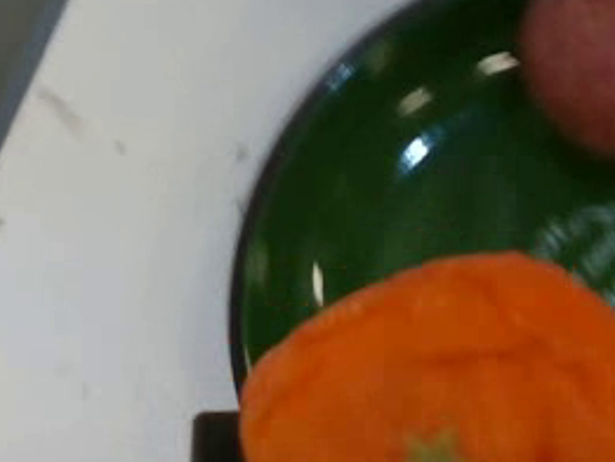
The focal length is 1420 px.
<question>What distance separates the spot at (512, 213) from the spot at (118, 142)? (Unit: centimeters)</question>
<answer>14.3 cm.</answer>
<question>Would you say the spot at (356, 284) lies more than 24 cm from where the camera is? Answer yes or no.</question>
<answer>Yes.</answer>
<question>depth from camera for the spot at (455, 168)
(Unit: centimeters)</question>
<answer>46.1 cm.</answer>
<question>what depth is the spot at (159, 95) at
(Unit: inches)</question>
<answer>19.9 in.</answer>
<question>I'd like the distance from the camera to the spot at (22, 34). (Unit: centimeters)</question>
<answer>85.2 cm.</answer>
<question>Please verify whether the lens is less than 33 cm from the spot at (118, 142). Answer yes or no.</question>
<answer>No.</answer>
